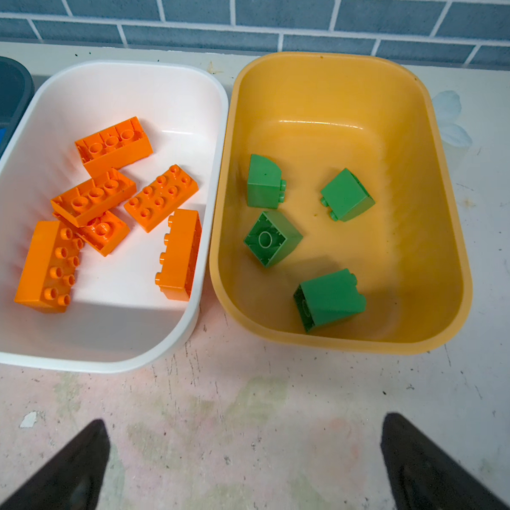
Prompt: From the camera's view, does putting your hand on the right side of the orange oblong plastic brick at (174, 186) and pushing move the orange oblong plastic brick at (174, 186) toward the green brick at (344, 194)?
Response: No.

Prompt: If the image were rotated by four quarter turns, would the orange oblong plastic brick at (174, 186) sit on the right or left?
Response: Left.

